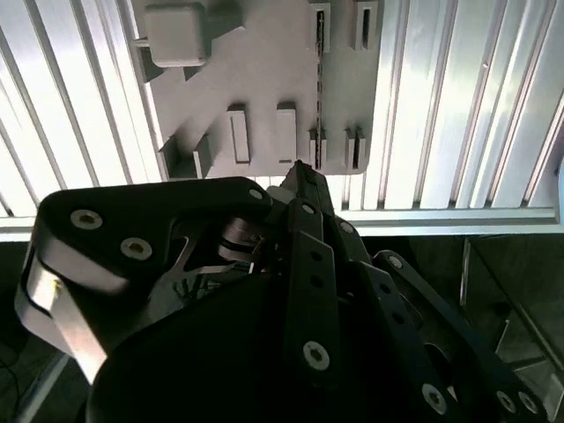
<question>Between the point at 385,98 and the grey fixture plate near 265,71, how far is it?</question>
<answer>0.115 m</answer>
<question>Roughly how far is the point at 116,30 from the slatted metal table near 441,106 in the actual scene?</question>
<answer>0.305 m</answer>
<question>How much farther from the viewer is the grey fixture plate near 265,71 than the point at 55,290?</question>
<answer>0.237 m</answer>
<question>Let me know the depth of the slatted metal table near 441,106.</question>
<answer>0.330 m</answer>
